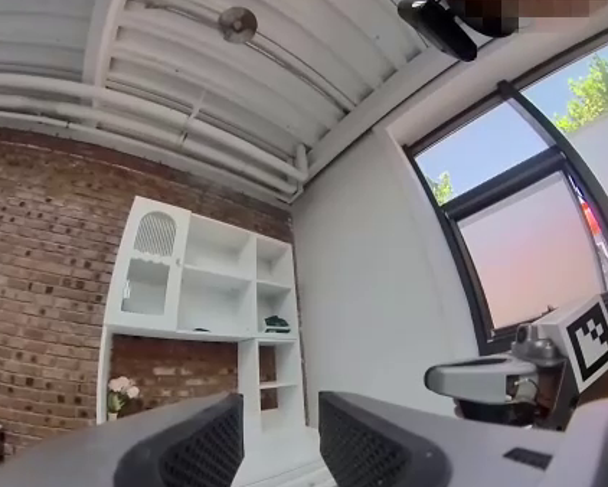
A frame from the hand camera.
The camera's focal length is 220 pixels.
Please report the distance between the lens and the point at <224, 378>. Answer in centimeters. A rough figure will do.
111 cm
Estimate how far from the lens the point at <160, 381> is. Answer in centimeters. A rough figure will do.
87 cm
The point at <448, 237> is how far from the point at <438, 189>? Answer in centimeters. A rough figure will do.
46 cm
